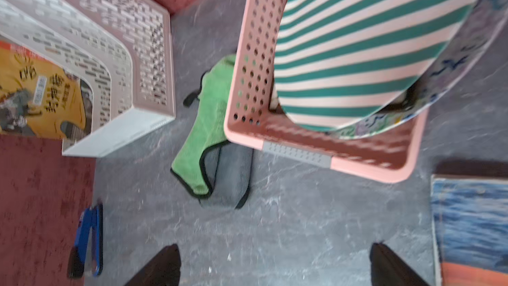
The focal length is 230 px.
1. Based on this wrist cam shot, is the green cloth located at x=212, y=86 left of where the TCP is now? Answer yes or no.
yes
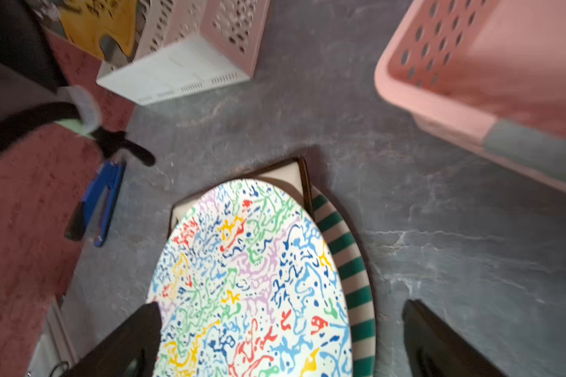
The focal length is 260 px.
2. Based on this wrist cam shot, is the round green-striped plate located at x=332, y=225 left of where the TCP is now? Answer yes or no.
no
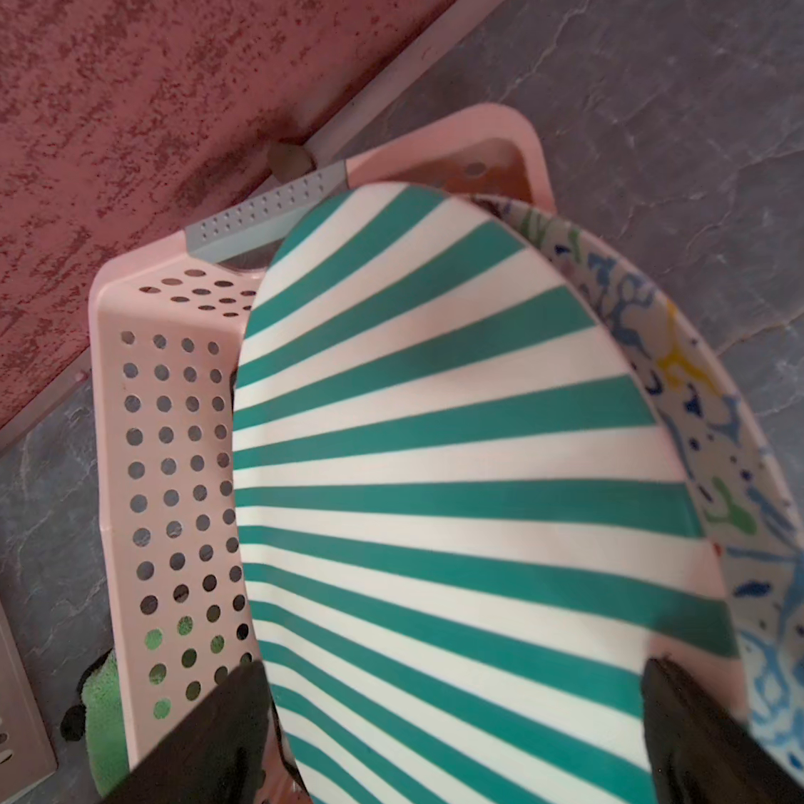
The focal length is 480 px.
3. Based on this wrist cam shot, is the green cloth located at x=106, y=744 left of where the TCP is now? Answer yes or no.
yes
